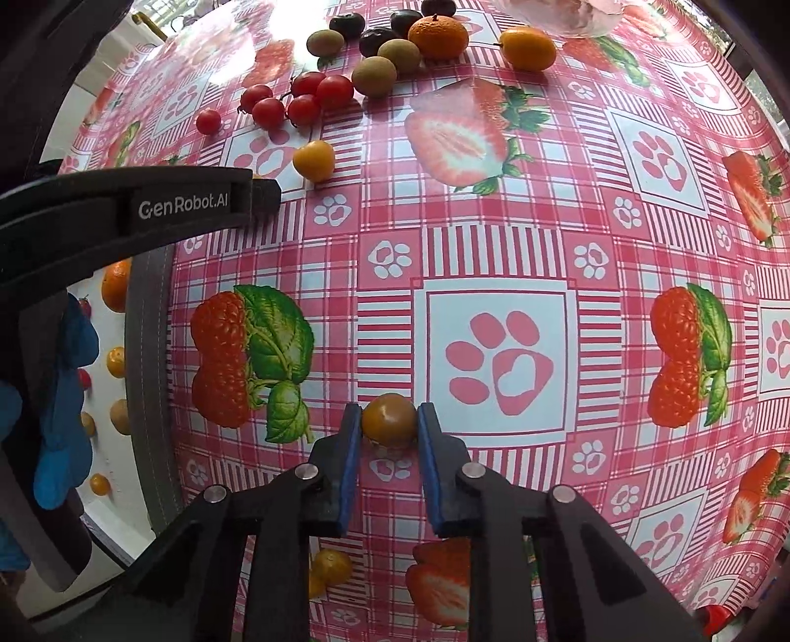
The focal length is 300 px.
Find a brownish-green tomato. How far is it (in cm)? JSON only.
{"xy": [390, 415], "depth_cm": 10.9}
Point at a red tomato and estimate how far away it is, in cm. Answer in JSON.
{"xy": [335, 90], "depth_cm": 12.7}
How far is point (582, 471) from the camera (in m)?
0.114
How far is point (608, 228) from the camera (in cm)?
11.5
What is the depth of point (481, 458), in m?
0.123
